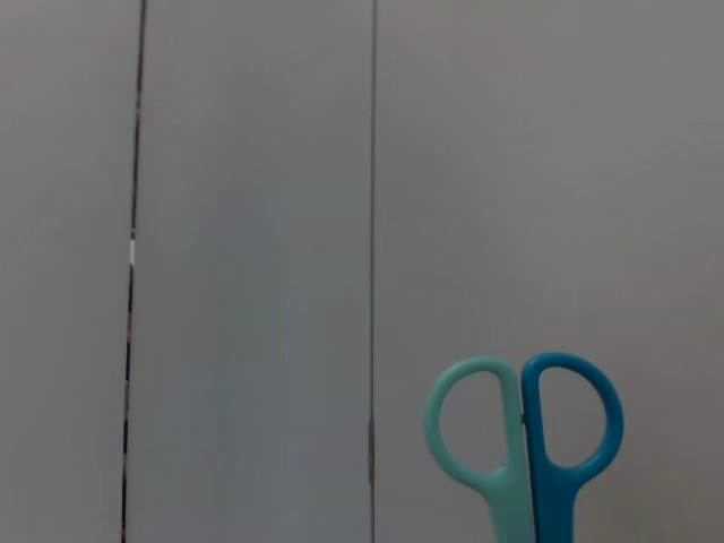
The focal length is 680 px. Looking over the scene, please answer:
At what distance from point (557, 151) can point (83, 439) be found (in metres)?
0.601

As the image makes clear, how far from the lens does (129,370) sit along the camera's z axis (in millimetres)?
792

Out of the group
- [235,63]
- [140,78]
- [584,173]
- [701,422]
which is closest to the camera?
[701,422]

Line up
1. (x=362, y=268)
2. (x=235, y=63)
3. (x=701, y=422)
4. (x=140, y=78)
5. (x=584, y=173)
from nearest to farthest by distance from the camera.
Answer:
(x=701, y=422) < (x=584, y=173) < (x=362, y=268) < (x=235, y=63) < (x=140, y=78)

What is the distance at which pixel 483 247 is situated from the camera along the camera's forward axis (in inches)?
18.40

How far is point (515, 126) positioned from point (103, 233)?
516 millimetres

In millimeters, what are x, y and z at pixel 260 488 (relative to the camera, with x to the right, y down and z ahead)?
(-98, 193, 618)

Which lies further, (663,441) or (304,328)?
(304,328)

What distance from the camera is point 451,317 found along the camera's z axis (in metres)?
0.482

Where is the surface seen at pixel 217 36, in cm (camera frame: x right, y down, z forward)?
(-15.6, -24.4, 71.2)

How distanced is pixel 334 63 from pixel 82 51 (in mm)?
351

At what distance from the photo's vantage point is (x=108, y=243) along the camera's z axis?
785mm

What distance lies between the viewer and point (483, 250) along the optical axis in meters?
0.467

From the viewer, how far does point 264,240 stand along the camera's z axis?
636mm

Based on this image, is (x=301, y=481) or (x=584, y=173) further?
(x=301, y=481)

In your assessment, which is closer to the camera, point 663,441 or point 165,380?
point 663,441

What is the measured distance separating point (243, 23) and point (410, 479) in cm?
46.2

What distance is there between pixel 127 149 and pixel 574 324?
0.585 metres

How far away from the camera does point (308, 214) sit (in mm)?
596

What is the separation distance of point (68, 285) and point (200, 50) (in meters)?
0.292

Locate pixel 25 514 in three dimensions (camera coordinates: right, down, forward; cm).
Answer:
(-35.7, 25.1, 71.8)

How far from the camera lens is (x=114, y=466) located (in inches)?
30.81

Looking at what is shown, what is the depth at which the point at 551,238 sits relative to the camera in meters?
0.433
